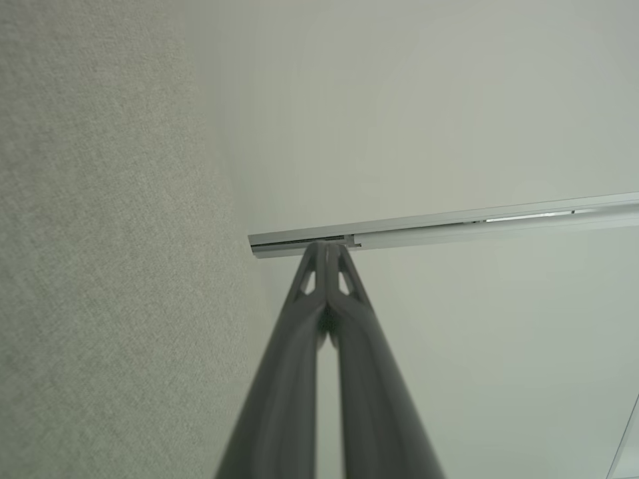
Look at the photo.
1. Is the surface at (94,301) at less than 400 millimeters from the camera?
Yes.
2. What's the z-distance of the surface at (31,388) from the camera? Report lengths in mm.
About 146 millimeters.
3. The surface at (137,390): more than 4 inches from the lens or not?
Yes.
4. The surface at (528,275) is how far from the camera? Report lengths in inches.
About 29.9 inches.
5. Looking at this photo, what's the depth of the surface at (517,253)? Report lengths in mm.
About 742 millimeters.
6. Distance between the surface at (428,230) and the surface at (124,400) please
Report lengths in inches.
About 26.5 inches.
